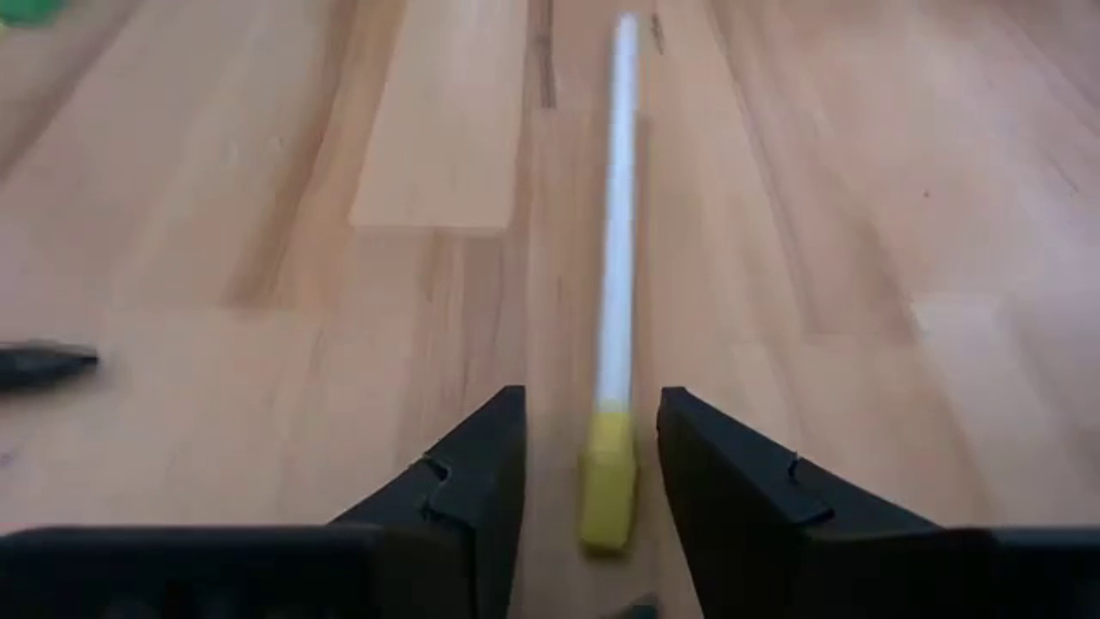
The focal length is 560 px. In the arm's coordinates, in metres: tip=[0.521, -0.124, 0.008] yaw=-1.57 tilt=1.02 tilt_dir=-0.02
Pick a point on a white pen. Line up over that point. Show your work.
White pen: pixel (611, 327)
Going straight down, the gripper lands at: (599, 412)
Offset right in the picture ≈ 0.004 m
Offset up in the picture ≈ 0.023 m
Picture right, in the arm's axes = (cos(yaw), sin(yaw)) = (cos(-1.57), sin(-1.57)) = (0.001, -1.000)
Picture up, in the arm's axes = (-sin(yaw), cos(yaw)) = (1.000, 0.001)
Move = offset right × picture right + offset up × picture up = 0.004 × (0.001, -1.000) + 0.023 × (1.000, 0.001) = (0.023, -0.004) m
New position = tip + move = (0.521, -0.124) + (0.023, -0.004) = (0.544, -0.128) m
Distance to move = √(0.023² + (-0.004)²) = 0.023 m
Lined up before the move (within 0.02 m)? 0.023 ≥ 0.02, so no
